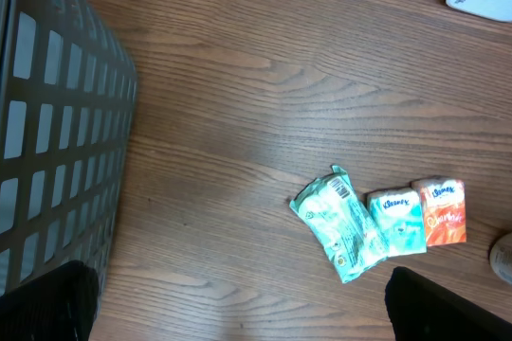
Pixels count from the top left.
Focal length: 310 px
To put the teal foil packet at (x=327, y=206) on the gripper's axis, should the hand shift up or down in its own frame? down
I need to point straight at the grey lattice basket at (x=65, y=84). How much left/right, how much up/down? 97mm to the left; 40mm up
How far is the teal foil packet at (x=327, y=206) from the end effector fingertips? 282mm
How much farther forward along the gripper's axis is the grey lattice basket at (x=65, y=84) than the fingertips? 105mm
